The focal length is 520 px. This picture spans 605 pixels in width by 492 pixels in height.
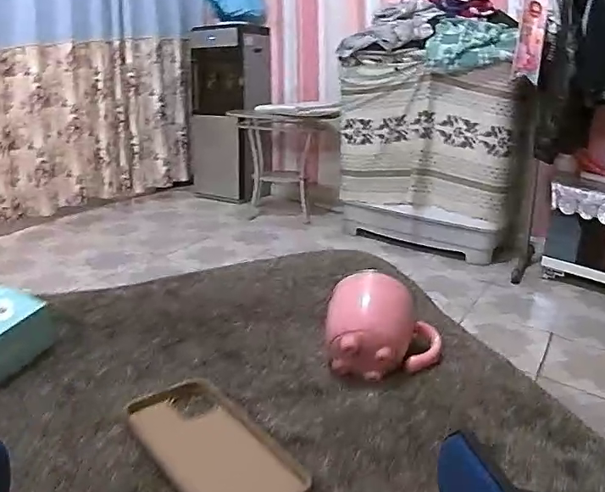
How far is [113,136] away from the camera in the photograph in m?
2.738

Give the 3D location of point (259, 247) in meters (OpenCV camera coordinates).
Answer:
(-0.184, 0.005, 2.262)

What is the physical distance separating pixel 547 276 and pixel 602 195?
1.380 feet

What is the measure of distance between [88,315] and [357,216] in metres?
1.978

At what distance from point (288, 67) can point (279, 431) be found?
2802mm

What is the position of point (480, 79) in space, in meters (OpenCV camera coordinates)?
(0.712, -0.657, 1.916)

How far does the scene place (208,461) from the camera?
1.068 ft

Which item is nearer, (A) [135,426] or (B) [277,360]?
(A) [135,426]

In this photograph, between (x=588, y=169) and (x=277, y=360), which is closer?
(x=277, y=360)

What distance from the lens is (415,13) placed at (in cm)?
211.2

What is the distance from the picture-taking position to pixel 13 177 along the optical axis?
232.5 centimetres

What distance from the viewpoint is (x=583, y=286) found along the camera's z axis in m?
1.985

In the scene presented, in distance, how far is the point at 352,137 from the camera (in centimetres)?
229.8

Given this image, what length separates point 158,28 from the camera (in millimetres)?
2787

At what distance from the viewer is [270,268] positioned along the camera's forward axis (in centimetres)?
60.1

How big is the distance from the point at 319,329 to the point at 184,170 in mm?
2832

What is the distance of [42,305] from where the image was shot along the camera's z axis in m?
0.418

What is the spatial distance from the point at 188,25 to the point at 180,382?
298.6 cm

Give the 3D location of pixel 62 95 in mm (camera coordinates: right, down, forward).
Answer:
(-1208, -805, 2429)

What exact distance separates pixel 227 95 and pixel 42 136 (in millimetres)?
1036

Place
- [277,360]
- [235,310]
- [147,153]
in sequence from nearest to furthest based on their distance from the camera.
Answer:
1. [277,360]
2. [235,310]
3. [147,153]

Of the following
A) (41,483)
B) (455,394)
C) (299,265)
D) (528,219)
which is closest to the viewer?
(41,483)

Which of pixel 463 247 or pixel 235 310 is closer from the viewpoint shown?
pixel 235 310
